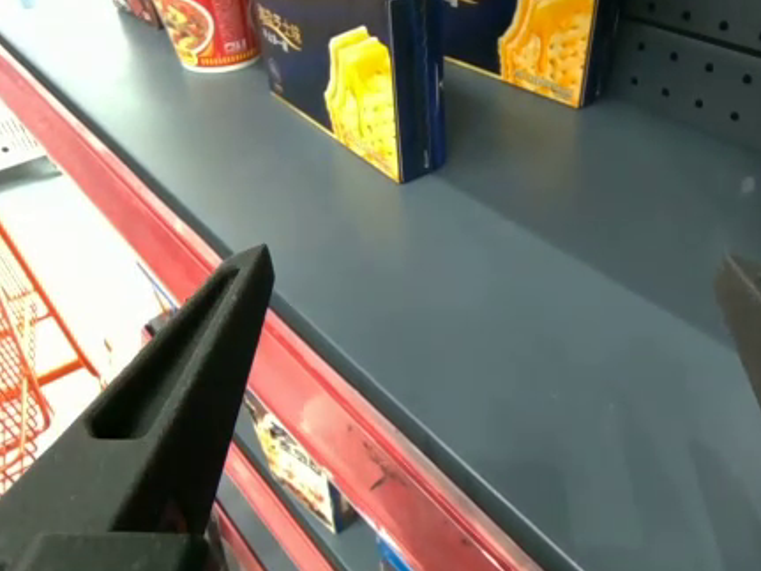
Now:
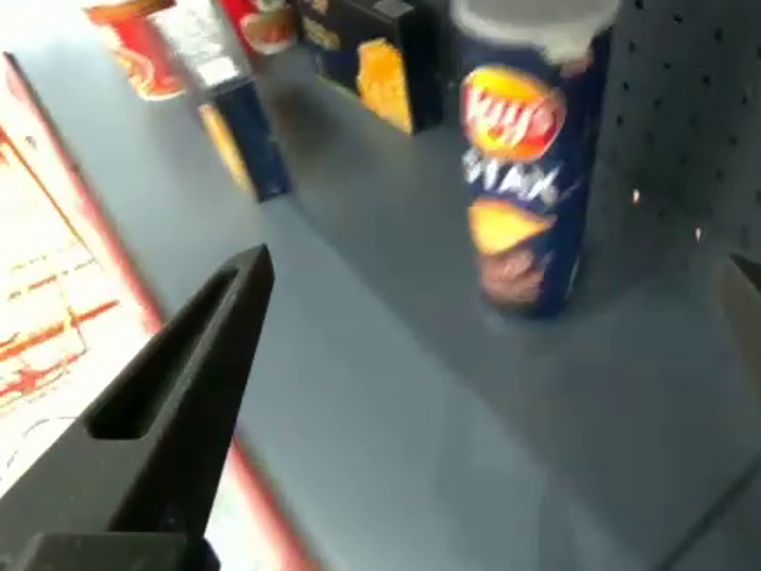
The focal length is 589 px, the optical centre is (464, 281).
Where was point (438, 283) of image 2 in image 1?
[707, 269]
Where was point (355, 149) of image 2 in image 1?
[504, 123]
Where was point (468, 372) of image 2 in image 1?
out of view
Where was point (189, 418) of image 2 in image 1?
on the gripper
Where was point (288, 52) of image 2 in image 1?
hidden
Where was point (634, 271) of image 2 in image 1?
out of view
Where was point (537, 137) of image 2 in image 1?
out of view
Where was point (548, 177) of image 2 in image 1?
out of view
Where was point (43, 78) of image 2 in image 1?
[37, 54]
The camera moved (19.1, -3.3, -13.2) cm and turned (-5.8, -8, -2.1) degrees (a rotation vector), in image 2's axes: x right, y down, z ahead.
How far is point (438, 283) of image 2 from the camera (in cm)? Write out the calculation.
Same point in image 1: (707, 269)
Lens distortion: small
Corrected for the turn = (707, 269) rotated by (5.8, 8, 2.1) degrees = (813, 217)
Parallax in x = 813 - 438 = 375 px
Pixels from centre = 813 - 464 = 349 px
Depth = (focal length * move right - pixels from centre * move ahead) / parallax = (589 * 19.1 - 349 * (-13.2)) / 375 = (11249.9 - (-4606.8)) / 375 = 15856.7 / 375 = 42.3 cm
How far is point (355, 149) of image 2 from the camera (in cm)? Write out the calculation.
Same point in image 1: (504, 123)
Lens distortion: small
Corrected for the turn = (504, 123) rotated by (5.8, 8, 2.1) degrees = (598, 56)
Parallax in x = 598 - 355 = 243 px
Pixels from centre = 598 - 464 = 134 px
Depth = (focal length * move right - pixels from centre * move ahead) / parallax = (589 * 19.1 - 134 * (-13.2)) / 243 = (11249.9 - (-1768.8)) / 243 = 13018.7 / 243 = 53.6 cm
